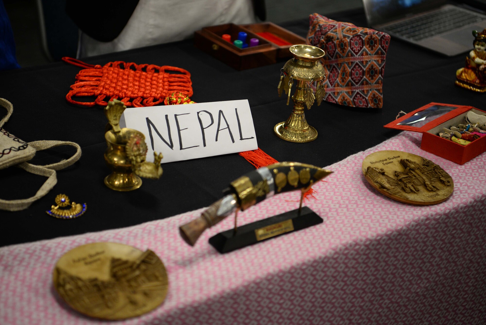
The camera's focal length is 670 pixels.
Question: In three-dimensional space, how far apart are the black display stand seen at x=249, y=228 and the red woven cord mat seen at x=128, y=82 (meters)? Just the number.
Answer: 0.60

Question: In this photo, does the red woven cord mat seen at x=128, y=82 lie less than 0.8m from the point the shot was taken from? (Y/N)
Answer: N

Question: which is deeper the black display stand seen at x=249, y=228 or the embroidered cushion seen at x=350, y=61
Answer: embroidered cushion

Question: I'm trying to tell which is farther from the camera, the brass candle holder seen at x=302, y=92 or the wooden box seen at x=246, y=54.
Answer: wooden box

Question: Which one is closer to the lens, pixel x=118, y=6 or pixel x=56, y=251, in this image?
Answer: pixel x=56, y=251

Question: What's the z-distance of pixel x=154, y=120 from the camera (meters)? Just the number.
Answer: 1.36

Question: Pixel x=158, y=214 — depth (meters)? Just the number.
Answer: 1.27

